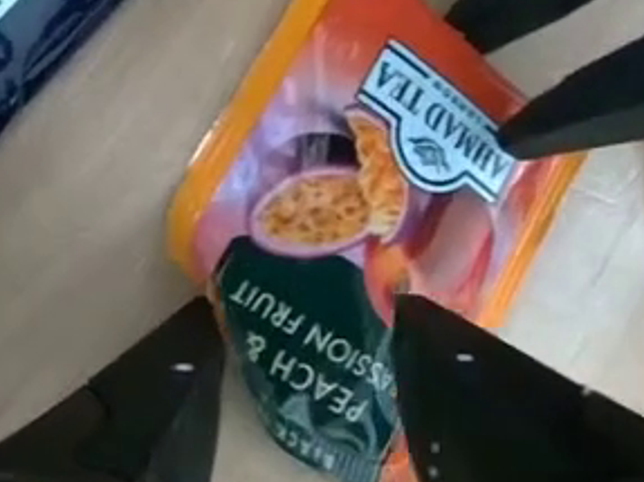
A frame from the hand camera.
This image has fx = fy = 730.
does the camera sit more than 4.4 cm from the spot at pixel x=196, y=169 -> yes
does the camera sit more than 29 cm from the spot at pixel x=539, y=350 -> no
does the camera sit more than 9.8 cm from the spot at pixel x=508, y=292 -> yes
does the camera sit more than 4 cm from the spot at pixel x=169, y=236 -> yes
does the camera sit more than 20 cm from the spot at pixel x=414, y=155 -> no
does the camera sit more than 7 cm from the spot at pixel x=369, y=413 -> yes
